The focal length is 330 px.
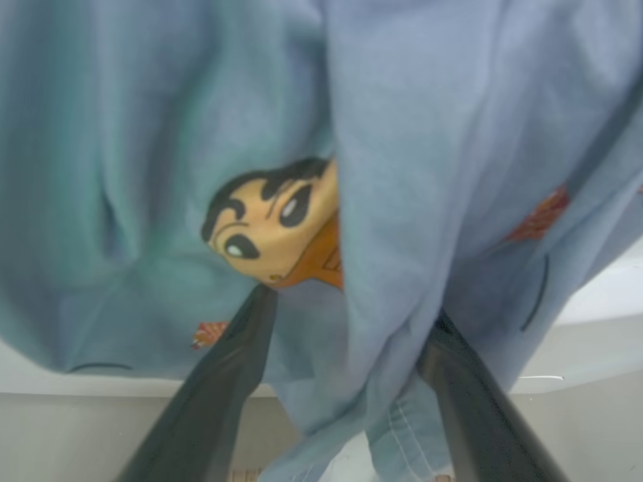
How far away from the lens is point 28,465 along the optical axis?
0.27 m

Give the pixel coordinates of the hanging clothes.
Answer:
(457, 134)

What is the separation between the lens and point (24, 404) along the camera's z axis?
29.3 centimetres

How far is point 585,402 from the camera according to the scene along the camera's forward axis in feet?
1.18

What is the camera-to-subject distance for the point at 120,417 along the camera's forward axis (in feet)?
0.97

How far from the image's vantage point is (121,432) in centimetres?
28.9

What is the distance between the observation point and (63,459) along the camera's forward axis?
0.905 ft
